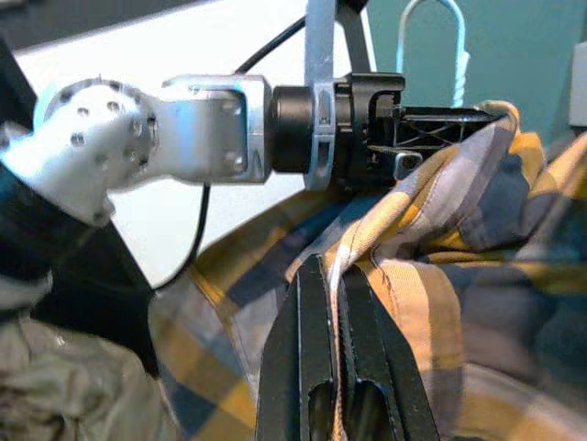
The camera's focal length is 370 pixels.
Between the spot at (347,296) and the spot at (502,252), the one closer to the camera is the spot at (347,296).
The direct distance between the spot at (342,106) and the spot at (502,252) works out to nine centimetres.
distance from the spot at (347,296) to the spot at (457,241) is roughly six centimetres
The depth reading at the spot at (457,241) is thirteen centimetres.
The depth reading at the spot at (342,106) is eighteen centimetres.
